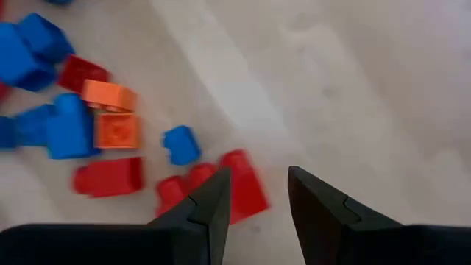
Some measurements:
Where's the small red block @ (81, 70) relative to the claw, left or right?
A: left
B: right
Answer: A
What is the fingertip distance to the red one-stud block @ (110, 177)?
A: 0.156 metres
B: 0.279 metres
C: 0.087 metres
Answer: A
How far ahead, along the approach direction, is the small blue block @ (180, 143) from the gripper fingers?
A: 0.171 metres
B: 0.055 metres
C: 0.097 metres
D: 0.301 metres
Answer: C
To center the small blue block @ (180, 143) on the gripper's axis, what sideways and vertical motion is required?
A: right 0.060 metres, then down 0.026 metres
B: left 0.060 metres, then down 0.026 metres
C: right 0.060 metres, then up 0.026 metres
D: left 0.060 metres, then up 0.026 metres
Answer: B
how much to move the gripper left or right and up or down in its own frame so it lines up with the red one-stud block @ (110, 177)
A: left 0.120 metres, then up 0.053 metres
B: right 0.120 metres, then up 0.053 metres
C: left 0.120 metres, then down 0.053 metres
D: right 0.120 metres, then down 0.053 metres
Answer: C
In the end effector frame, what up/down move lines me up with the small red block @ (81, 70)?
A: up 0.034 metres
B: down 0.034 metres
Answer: A
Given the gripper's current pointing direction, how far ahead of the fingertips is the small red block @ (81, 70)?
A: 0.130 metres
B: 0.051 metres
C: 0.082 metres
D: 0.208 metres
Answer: A
